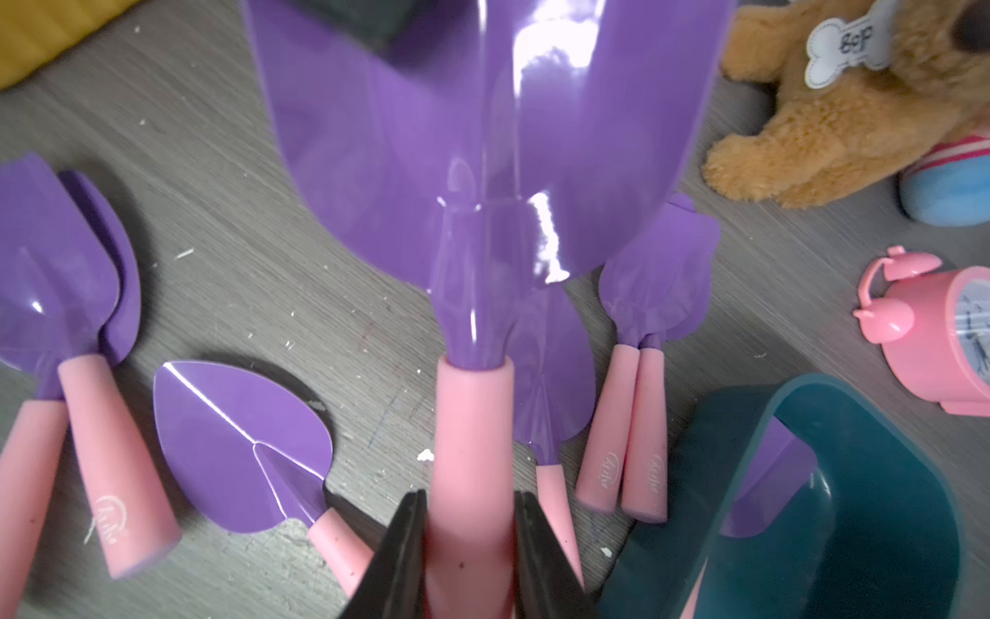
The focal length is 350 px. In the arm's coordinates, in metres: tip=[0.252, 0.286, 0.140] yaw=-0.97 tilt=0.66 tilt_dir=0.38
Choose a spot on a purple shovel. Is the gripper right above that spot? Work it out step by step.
Purple shovel: pixel (655, 287)
Where the gripper would land: (478, 509)
Gap right in the image ≈ 0.144 m
Gap up in the image ≈ 0.094 m
Image right, in the arm's axes = (cos(yaw), sin(yaw)) = (cos(-0.97), sin(-0.97)) = (0.565, -0.825)
Image up, in the arm's axes = (-sin(yaw), cos(yaw)) = (0.825, 0.565)
Move = gap right * image right + gap up * image up = 0.144 * (0.565, -0.825) + 0.094 * (0.825, 0.565) = (0.159, -0.066) m
New position = tip + move = (0.252, 0.286) + (0.159, -0.066) = (0.411, 0.220) m
Length of the move = sqrt(0.159^2 + (-0.066)^2) = 0.172 m
Lined up (within 0.02 m)? 0.172 >= 0.02, so no
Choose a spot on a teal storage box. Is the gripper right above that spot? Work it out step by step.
Teal storage box: pixel (861, 551)
Where the gripper would land: (478, 509)
Gap right in the image ≈ 0.299 m
Gap up in the image ≈ -0.077 m
Image right, in the arm's axes = (cos(yaw), sin(yaw)) = (cos(-0.97), sin(-0.97)) = (0.565, -0.825)
Image up, in the arm's axes = (-sin(yaw), cos(yaw)) = (0.825, 0.565)
Move = gap right * image right + gap up * image up = 0.299 * (0.565, -0.825) + (-0.077) * (0.825, 0.565) = (0.105, -0.290) m
New position = tip + move = (0.252, 0.286) + (0.105, -0.290) = (0.357, -0.004) m
Length of the move = sqrt(0.105^2 + (-0.290)^2) = 0.308 m
Lined up (within 0.02 m)? 0.308 >= 0.02, so no
